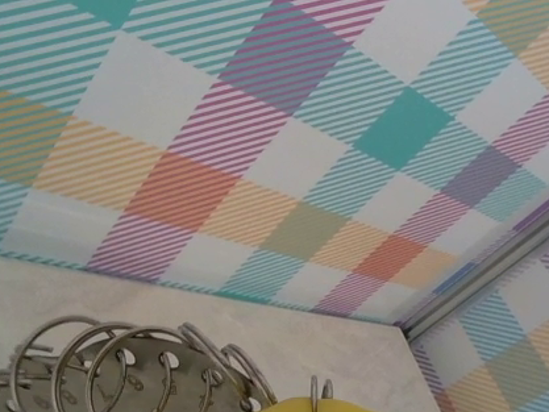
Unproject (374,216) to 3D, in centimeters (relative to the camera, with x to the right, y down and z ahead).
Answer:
(13.1, 1.4, 66.9)

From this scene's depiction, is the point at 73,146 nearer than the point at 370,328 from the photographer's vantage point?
Yes

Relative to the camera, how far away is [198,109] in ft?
1.56

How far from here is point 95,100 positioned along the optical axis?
0.44m

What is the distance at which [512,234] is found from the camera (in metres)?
0.81

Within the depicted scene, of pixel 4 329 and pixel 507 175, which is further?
pixel 507 175

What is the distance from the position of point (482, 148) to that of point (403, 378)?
0.38 metres

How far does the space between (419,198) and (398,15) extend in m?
0.27

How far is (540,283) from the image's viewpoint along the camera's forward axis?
2.614 ft

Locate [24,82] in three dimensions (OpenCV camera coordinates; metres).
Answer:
(-0.190, -0.094, 0.412)

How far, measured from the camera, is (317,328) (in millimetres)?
742

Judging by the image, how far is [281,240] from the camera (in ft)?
2.12

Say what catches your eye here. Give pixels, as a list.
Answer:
- hoop wire (317, 391)

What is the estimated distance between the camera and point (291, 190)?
0.59 meters

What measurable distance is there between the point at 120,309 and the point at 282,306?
272mm

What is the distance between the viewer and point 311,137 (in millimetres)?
537

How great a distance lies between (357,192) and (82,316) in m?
0.33

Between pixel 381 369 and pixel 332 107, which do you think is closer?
pixel 332 107
